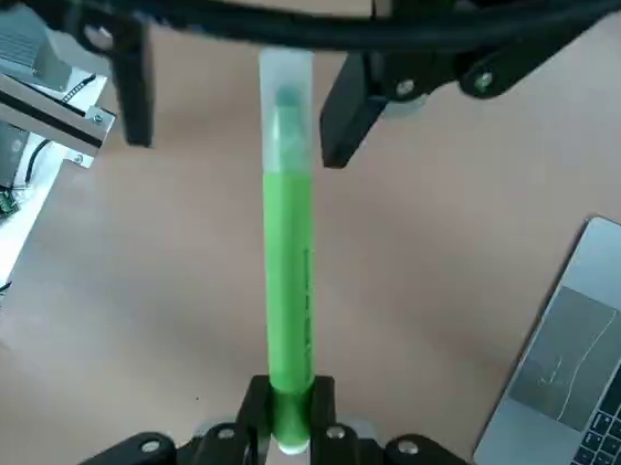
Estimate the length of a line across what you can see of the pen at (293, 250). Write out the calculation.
Real size: about 1.4 cm
Edge pixels: (264, 250), (310, 250)
Size in pixels = 310 - 264 = 46 px
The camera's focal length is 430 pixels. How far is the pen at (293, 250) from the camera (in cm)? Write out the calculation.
Depth = focal length * real size / size in pixels = 430 * 1.4 / 46 = 13.1 cm
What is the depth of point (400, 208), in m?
0.500
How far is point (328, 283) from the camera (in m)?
0.508
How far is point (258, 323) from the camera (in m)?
0.518
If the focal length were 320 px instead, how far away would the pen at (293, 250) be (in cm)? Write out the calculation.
Depth = focal length * real size / size in pixels = 320 * 1.4 / 46 = 9.7 cm
